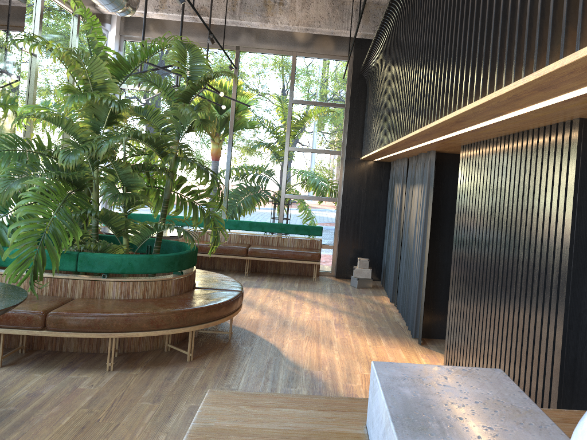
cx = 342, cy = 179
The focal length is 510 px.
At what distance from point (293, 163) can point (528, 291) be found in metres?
6.22

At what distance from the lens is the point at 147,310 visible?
4.06 m

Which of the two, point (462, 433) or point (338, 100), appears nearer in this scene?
point (462, 433)

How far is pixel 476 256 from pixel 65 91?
12.6ft

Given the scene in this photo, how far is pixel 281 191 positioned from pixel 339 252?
144cm

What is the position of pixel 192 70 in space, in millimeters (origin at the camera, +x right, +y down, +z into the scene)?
(-1516, -1103, 5166)

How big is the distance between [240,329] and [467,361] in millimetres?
2487

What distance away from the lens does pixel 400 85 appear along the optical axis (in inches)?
199

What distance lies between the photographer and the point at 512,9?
2.14 meters

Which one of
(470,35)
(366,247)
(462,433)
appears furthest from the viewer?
(366,247)

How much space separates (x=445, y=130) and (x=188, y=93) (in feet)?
9.21

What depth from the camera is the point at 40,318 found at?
3819mm

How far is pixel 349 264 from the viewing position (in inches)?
338

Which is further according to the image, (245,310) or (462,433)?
(245,310)

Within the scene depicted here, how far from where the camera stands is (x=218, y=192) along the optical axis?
516cm

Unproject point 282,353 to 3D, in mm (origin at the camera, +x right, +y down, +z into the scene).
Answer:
(-547, 1606, 4682)

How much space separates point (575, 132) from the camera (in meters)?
2.54

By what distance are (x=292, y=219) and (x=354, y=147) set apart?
1627 millimetres

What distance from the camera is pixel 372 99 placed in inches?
298

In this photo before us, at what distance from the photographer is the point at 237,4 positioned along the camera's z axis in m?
7.85

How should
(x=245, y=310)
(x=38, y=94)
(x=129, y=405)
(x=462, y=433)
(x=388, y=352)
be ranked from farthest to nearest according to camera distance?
(x=38, y=94) → (x=245, y=310) → (x=388, y=352) → (x=129, y=405) → (x=462, y=433)

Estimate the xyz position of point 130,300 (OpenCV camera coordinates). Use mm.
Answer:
(-1793, 1031, 4328)
